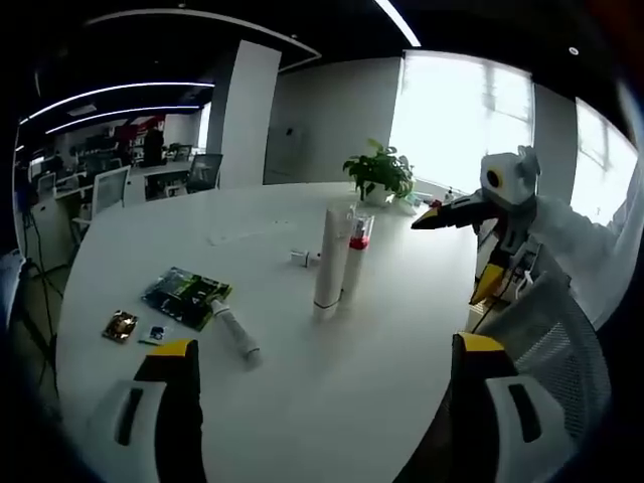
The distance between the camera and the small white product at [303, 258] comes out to four hundred fifty-seven millimetres.
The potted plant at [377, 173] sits one thousand forty-two millimetres from the camera.
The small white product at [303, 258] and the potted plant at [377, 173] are seven hundred seventy millimetres apart.
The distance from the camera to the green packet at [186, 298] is two hundred ninety-five millimetres.
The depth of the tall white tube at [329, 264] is two hundred seventy-seven millimetres.
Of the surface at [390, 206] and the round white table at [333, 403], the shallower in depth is the round white table at [333, 403].
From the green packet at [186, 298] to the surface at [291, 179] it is three thousand five hundred forty-two millimetres.
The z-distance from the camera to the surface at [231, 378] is one hundred ninety-seven millimetres.
